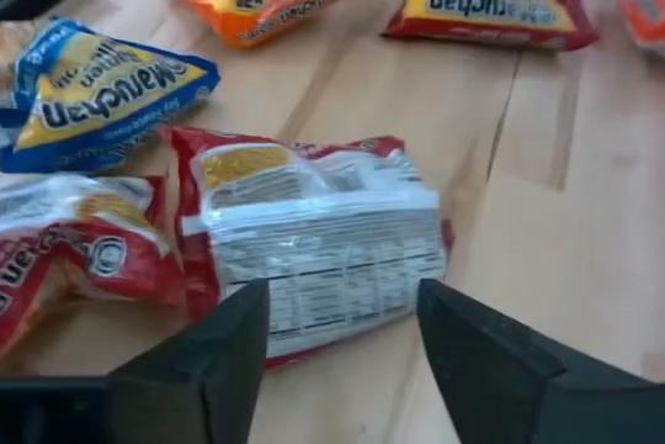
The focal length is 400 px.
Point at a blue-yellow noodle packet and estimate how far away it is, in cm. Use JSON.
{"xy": [63, 91], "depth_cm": 19.1}
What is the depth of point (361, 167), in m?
0.198
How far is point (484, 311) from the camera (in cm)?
8.4
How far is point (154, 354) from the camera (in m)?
0.065
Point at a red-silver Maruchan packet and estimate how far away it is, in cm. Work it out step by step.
Location: (307, 216)
Endpoints: (181, 252), (439, 218)
Size in the image = √((439 - 181)² + (252 - 218)²) = 260 px
True size ≈ 11.8 cm
Depth = focal length × true size / size in the image = 400 × 11.8 / 260 = 18.2 cm
